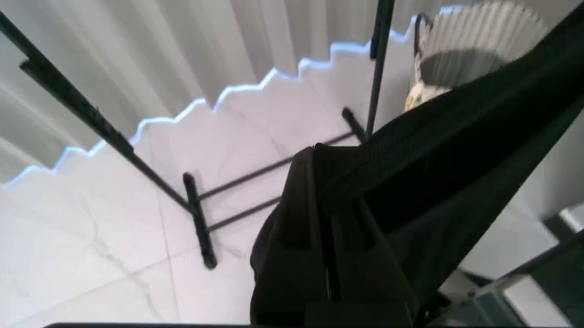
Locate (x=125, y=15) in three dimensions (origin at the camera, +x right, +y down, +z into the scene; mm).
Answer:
(-554, -505, 986)

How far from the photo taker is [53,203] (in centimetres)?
120.7

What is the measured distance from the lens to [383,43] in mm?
767

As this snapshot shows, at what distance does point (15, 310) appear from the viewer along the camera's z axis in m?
1.01

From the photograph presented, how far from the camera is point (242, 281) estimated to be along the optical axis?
3.193 ft

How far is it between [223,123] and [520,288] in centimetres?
116.4

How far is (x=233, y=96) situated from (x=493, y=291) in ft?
4.05

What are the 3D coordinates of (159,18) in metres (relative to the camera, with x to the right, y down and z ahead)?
(-0.455, -0.513, 1.021)

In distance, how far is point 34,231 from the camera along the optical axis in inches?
45.33

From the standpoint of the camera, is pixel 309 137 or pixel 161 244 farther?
pixel 309 137

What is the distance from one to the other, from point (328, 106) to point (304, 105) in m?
0.11

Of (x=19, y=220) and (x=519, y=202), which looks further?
(x=19, y=220)

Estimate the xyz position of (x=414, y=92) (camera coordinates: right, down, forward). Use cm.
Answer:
(31.4, -18.4, 74.3)

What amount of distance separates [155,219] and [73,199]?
39.3cm

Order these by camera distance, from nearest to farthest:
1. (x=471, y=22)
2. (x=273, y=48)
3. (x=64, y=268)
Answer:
(x=471, y=22), (x=64, y=268), (x=273, y=48)

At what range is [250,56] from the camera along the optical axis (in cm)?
127.7

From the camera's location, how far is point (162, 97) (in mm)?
1264

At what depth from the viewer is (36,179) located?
4.193 ft

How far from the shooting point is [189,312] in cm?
94.5

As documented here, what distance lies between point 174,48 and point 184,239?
2.363ft

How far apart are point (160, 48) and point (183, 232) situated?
2.317ft

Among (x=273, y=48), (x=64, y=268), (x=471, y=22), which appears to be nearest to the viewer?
(x=471, y=22)

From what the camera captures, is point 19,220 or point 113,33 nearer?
point 113,33
